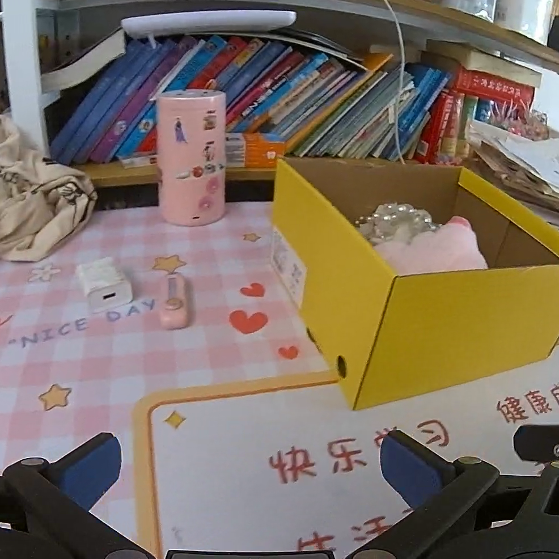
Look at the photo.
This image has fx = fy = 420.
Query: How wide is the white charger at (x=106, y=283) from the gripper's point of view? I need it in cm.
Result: 4.2
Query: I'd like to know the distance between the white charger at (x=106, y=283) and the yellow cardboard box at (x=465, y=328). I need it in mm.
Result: 304
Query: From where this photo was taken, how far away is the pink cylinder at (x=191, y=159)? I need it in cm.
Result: 45.9
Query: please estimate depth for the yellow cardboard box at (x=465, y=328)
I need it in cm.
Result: 27.8
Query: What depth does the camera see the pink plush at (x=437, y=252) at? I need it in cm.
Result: 28.2
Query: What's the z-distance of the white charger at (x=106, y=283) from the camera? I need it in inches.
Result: 14.6
